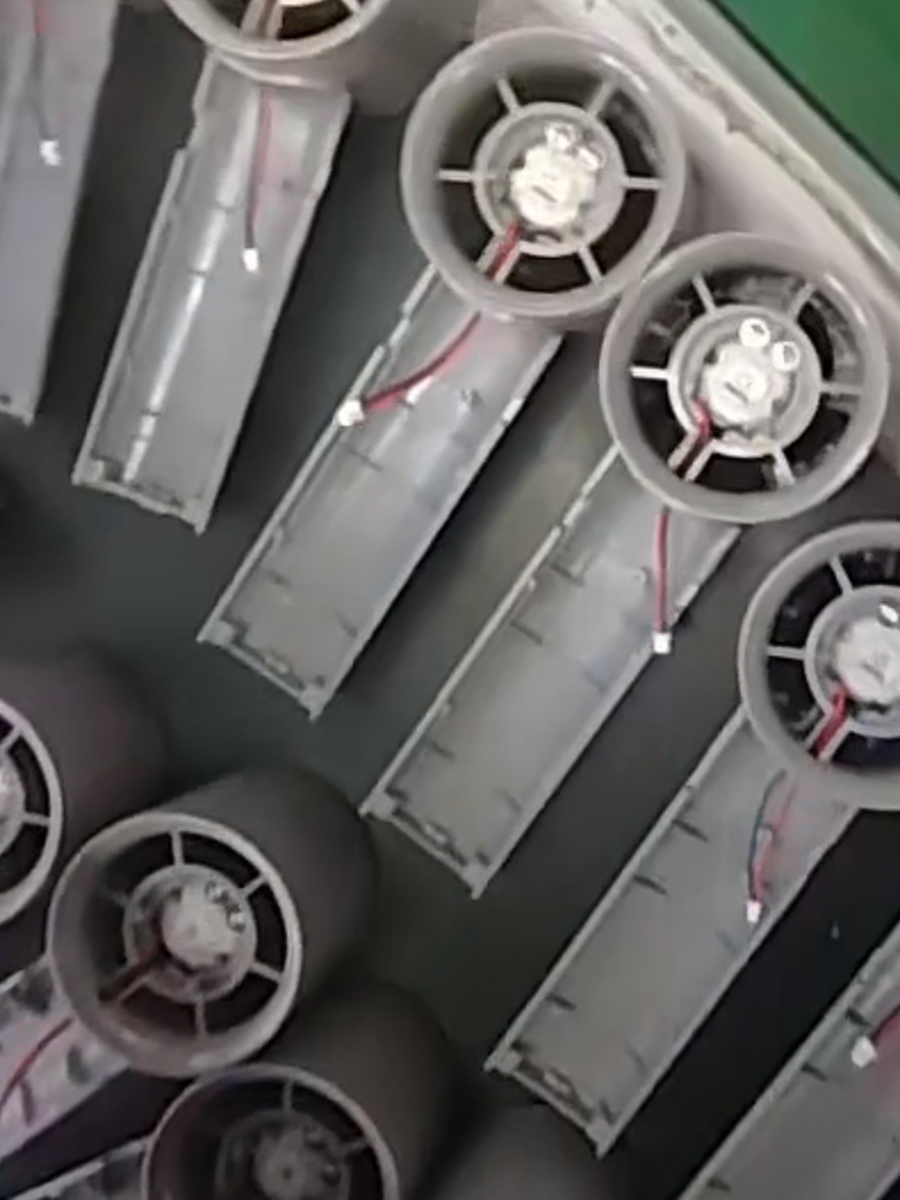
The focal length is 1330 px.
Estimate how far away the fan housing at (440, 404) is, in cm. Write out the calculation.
Opposite edges: (628, 55), (200, 636)
Real span ≈ 16.2 cm
Span in pixels = √((628 − 200)² + (636 − 55)²) = 722 px
Distance = focal length × real span ÷ span in pixels = 1330 × 16.2 ÷ 722 = 29.8 cm
